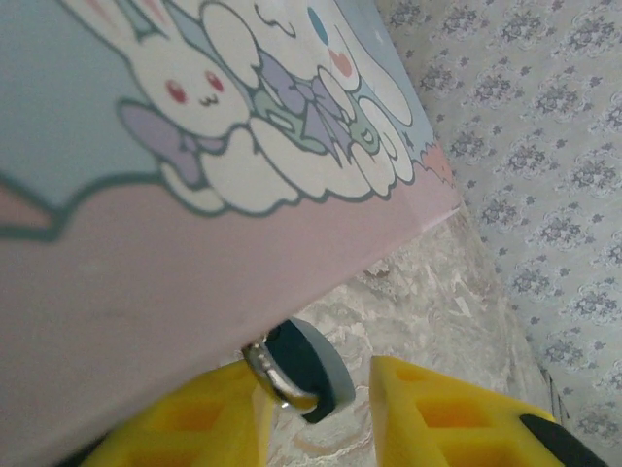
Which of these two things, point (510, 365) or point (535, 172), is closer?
point (510, 365)

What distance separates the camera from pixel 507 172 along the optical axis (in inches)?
21.74

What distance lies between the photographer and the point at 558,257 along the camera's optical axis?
53.5 centimetres

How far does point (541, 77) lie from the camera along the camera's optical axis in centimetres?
51.7

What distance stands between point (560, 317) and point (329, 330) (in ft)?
1.708

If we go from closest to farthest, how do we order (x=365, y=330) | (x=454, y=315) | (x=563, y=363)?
(x=365, y=330) < (x=454, y=315) < (x=563, y=363)

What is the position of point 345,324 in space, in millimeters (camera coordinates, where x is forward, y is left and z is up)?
(181, -17, -43)

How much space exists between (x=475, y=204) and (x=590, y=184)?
14.5 cm

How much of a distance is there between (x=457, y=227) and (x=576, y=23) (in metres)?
0.318

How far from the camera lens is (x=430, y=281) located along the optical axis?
0.303 metres

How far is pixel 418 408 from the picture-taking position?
68mm

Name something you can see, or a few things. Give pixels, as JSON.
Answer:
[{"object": "small dark-blue padlock", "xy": [311, 365]}, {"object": "light-blue tin", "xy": [146, 293]}]

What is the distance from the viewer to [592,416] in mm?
541

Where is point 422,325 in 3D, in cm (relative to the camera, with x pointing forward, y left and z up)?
(25.6, -7.6, -6.2)

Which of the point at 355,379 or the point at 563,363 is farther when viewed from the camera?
the point at 563,363

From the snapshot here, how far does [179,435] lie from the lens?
59 mm

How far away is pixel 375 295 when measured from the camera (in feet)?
0.713
